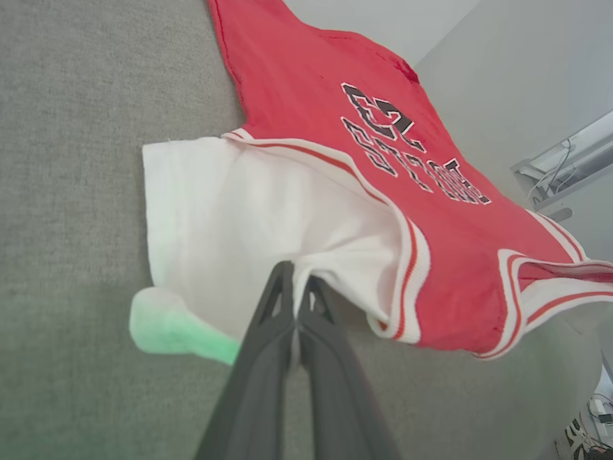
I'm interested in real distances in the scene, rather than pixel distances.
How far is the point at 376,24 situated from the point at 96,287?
663 millimetres

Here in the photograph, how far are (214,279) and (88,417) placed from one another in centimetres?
6.5

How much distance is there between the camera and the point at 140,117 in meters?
0.18

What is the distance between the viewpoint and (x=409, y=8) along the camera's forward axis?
0.60 m

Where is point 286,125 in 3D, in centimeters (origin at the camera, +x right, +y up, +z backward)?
(-1.3, 6.8, -22.3)

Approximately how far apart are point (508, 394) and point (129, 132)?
1.103 feet

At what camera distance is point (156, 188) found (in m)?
0.16

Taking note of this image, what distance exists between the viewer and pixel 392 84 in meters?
0.41

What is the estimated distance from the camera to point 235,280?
0.454 ft

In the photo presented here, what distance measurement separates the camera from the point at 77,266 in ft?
0.44

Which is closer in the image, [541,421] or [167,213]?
[167,213]

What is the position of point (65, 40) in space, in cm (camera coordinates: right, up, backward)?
(-13.1, 10.3, -17.5)

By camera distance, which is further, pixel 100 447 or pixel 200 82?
pixel 200 82

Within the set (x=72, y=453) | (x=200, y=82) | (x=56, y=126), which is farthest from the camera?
(x=200, y=82)

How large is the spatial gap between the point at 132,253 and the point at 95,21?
151 millimetres

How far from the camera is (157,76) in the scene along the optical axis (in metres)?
0.20

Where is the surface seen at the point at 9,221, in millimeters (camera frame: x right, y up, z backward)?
(-114, 3, -126)

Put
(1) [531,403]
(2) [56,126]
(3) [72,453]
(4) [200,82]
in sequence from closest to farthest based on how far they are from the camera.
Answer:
(3) [72,453] → (2) [56,126] → (4) [200,82] → (1) [531,403]

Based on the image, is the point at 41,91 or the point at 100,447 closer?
the point at 100,447

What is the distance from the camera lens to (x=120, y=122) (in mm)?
170

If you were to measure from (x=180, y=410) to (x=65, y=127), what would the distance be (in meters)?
0.14

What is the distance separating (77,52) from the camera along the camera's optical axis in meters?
0.18

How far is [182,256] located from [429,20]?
2.346 feet
